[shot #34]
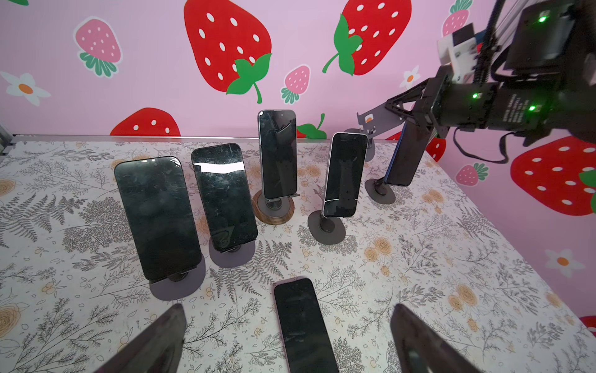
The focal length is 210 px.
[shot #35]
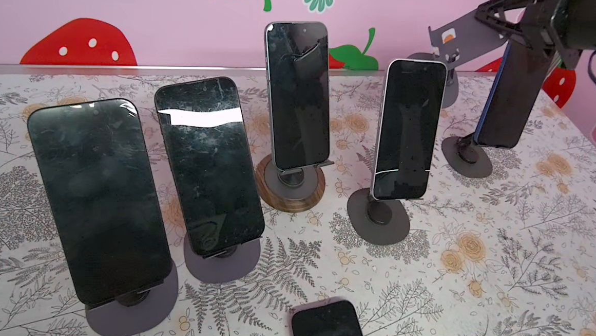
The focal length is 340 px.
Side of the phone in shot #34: left.
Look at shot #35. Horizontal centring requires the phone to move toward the right.
